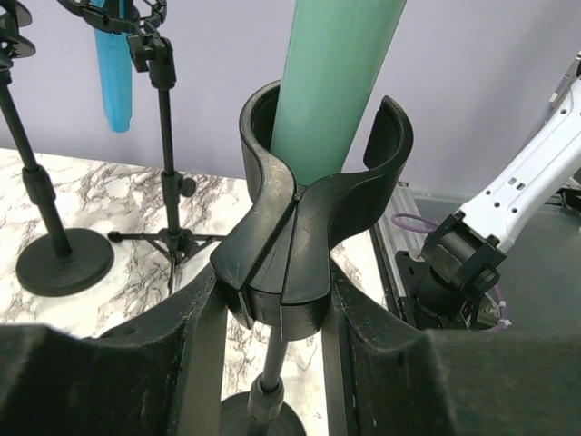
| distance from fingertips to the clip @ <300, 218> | 0.039 m. |
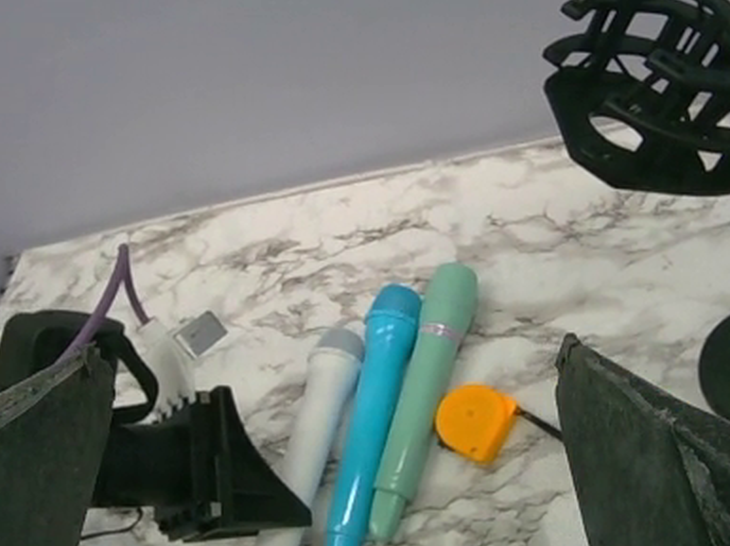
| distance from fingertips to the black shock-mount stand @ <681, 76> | 0.194 m. |
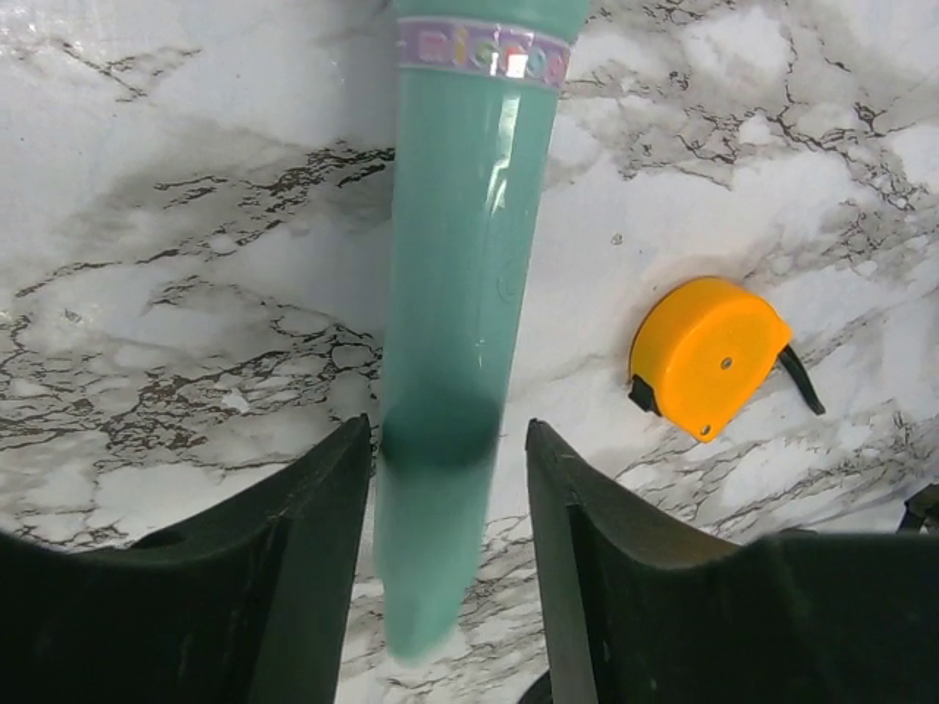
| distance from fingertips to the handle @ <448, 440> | 0.013 m. |
